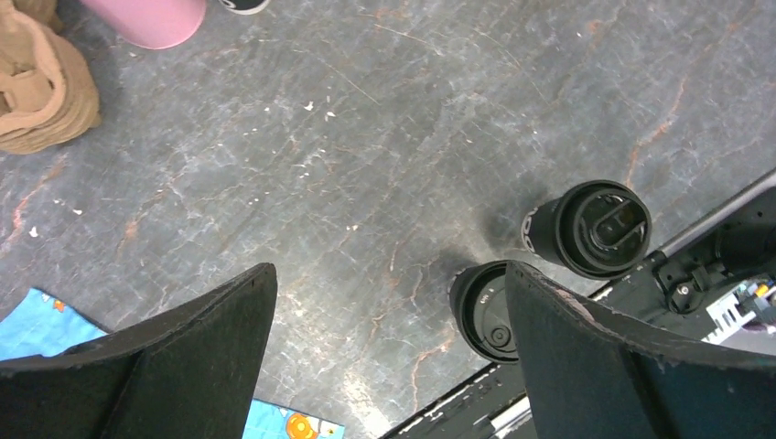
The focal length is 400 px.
From the fingertips, the distance to the blue patterned cloth located at column 44, row 326 comes to four hundred forty-seven millimetres.
Taken left-right from the claw, the brown pulp cup carrier located at column 49, row 98 is located three hundred twenty-four millimetres to the left.
The axial distance from the jaws to the brown pulp cup carrier located at column 49, row 98 is two hundred forty-eight millimetres.
